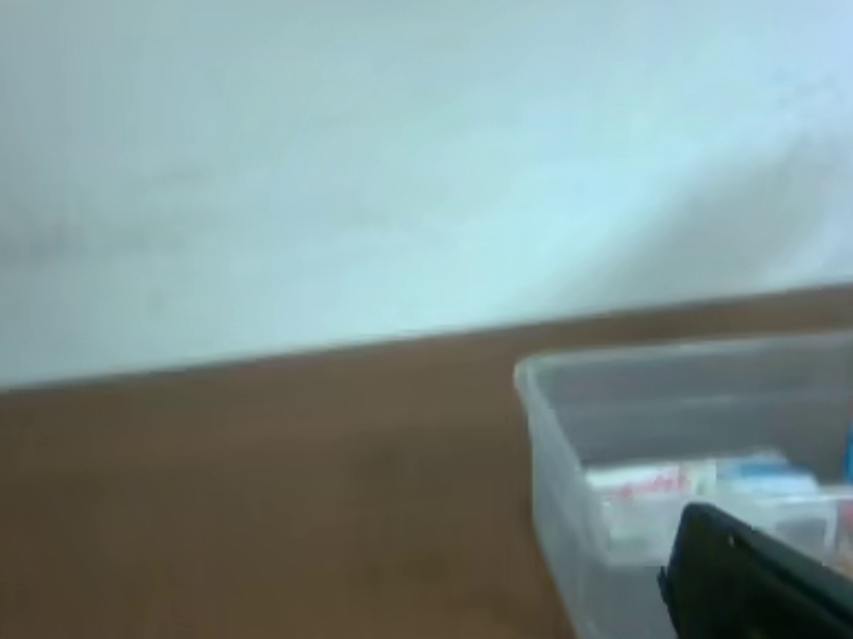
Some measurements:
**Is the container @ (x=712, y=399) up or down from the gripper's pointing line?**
down

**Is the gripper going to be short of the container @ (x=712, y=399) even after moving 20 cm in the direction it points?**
yes

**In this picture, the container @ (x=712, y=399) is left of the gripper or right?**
right

